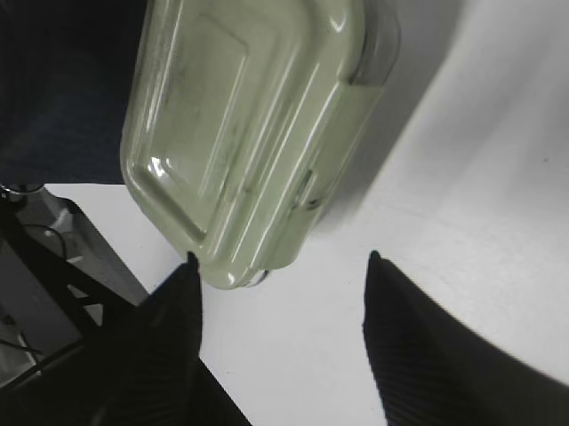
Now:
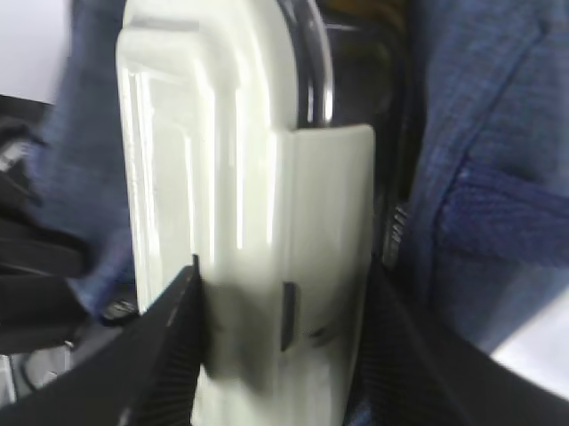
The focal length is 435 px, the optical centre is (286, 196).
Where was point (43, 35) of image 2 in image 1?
out of view
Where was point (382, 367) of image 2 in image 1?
on the gripper
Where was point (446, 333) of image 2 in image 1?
on the gripper
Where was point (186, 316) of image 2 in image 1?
on the gripper
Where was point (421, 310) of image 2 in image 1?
on the gripper
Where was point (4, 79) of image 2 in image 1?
out of view
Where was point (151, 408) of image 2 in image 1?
on the gripper
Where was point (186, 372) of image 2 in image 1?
on the gripper
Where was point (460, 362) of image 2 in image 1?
on the gripper
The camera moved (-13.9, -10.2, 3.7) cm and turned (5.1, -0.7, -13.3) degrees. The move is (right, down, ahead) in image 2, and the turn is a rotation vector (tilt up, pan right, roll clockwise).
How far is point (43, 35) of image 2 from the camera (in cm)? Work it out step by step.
In image 1: out of view, so can't triangulate
Depth ~ 60.1 cm
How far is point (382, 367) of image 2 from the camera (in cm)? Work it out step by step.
In image 1: it moves with the camera, so can't triangulate
Depth ~ 9.2 cm
